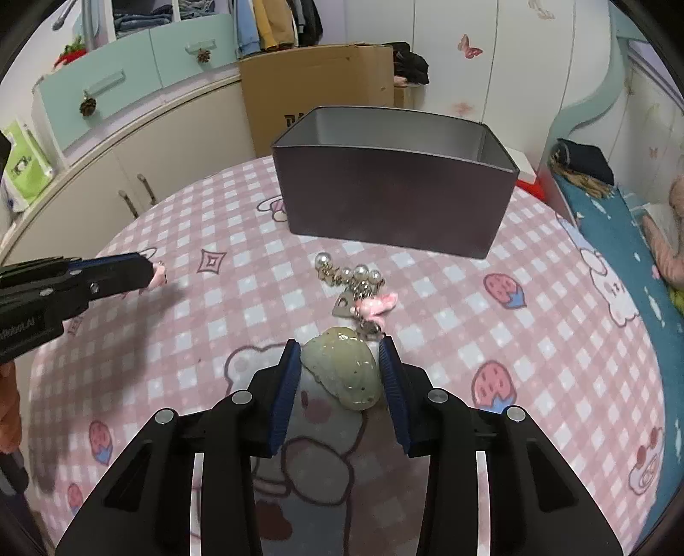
**Question:** Can you estimate how wide the pale green shell pendant seen at [344, 372] actually is, in meters? Digits only.
**Answer:** 0.028

**Question:** Tell me: the tin box seen at [393, 197] or the pale green shell pendant seen at [344, 372], which is nearer the camera?
**Answer:** pale green shell pendant

**Question:** Between the pale green shell pendant seen at [344, 372] and the tin box seen at [393, 197], how far is it, in meters? Digits only.
**Answer:** 0.098

